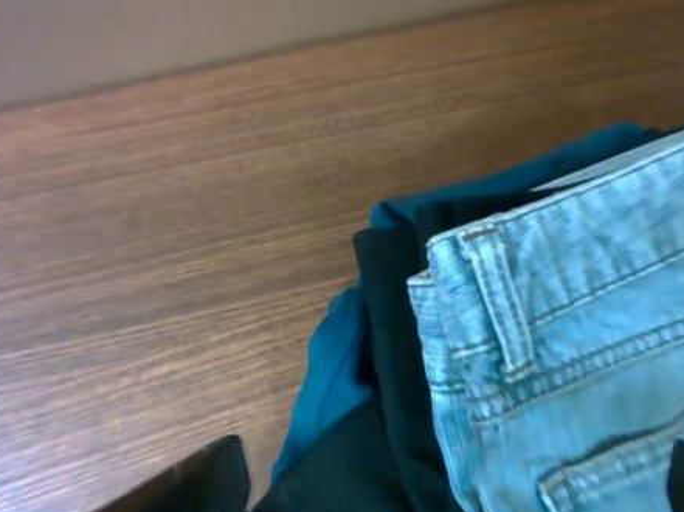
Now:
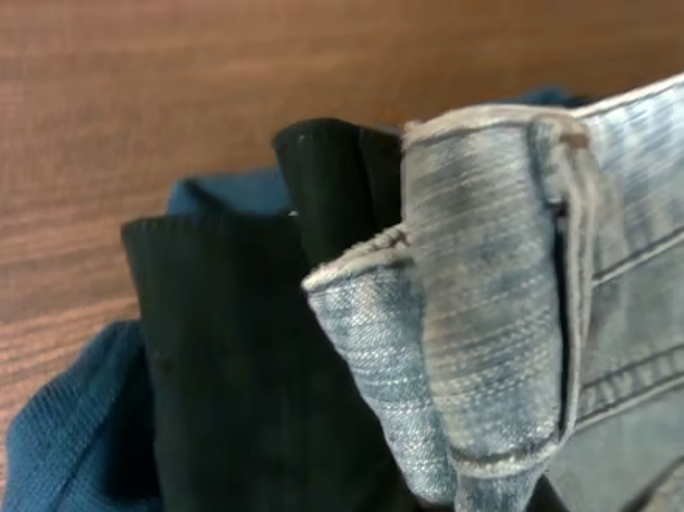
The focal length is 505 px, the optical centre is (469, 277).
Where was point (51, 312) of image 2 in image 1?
[306, 284]
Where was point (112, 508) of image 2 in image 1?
[357, 388]
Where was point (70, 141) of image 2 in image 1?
[311, 180]
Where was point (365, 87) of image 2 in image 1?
[488, 131]
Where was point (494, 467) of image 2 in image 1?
moved
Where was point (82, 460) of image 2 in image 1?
[344, 360]
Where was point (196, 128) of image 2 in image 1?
[380, 167]
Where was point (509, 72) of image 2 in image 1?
[597, 109]
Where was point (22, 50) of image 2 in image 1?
[284, 126]
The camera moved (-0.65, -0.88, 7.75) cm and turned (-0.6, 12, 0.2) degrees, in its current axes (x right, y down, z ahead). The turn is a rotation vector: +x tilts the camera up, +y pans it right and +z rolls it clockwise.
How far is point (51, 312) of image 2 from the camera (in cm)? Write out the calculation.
In image 1: (306, 284)
Lens distortion: small
Without the rotation = (306, 284) rotated by (0.6, -12, -0.2) degrees = (179, 280)
Parallax in x = 179 - 51 = 128 px
Pixels from centre = 179 - 469 = -290 px
Depth = (focal length * move right - pixels from centre * move ahead) / parallax = (505 * (-0.65) - (-290) * 7.75) / 128 = (-328.25 - (-2247.5)) / 128 = 1919.25 / 128 = 15.0 cm
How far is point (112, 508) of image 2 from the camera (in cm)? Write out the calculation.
In image 1: (357, 388)
Lens distortion: small
Without the rotation = (357, 388) rotated by (0.6, -12, -0.2) degrees = (240, 391)
Parallax in x = 240 - 112 = 128 px
Pixels from centre = 240 - 469 = -229 px
Depth = (focal length * move right - pixels from centre * move ahead) / parallax = (505 * (-0.65) - (-229) * 7.75) / 128 = (-328.25 - (-1774.75)) / 128 = 1446.5 / 128 = 11.3 cm
